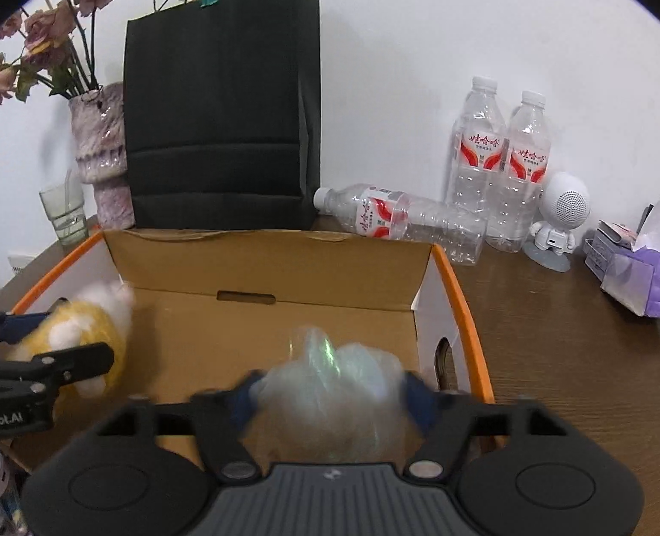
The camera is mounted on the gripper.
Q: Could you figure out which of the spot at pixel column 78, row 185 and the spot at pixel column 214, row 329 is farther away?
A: The spot at pixel column 78, row 185.
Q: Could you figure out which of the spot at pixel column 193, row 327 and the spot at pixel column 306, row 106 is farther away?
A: The spot at pixel column 306, row 106.
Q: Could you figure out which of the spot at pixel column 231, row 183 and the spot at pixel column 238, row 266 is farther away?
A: The spot at pixel column 231, row 183.
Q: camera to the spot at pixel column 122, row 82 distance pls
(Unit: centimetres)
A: 33.3 centimetres.
